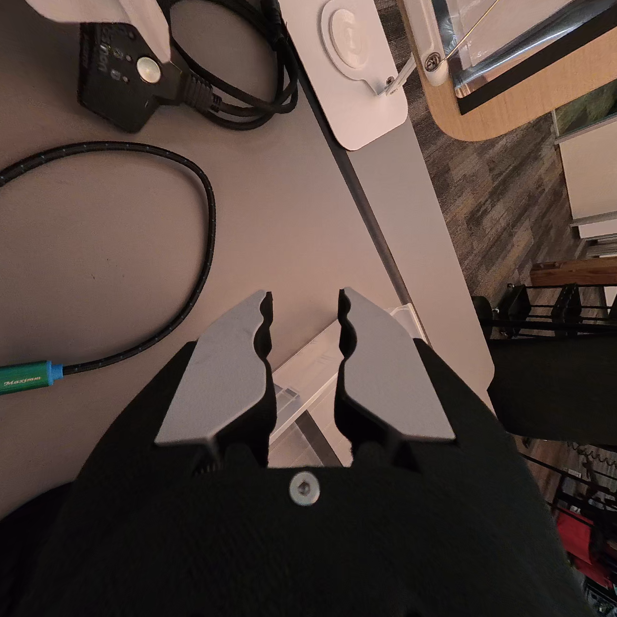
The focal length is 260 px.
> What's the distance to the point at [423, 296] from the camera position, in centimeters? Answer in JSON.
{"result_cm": 43.8}
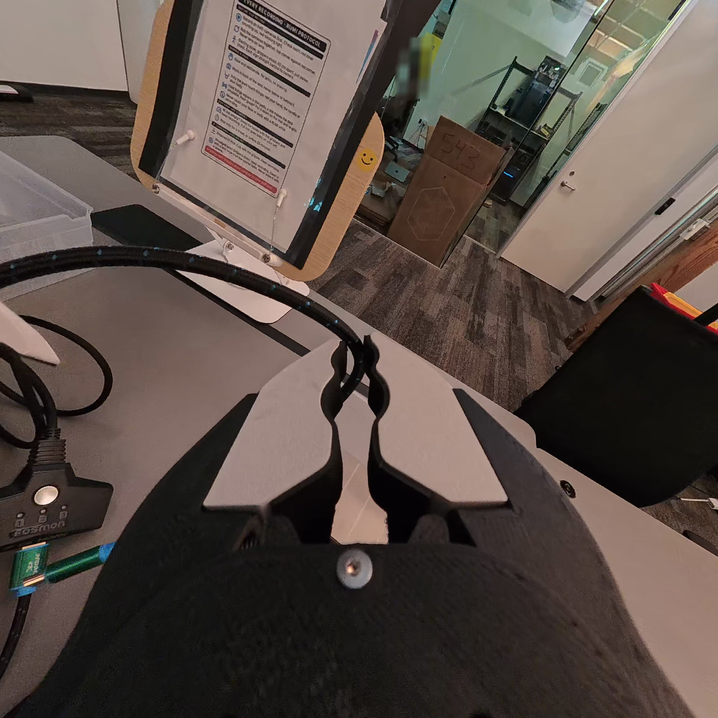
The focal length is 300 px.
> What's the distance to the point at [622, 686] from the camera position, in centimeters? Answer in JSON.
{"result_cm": 3.9}
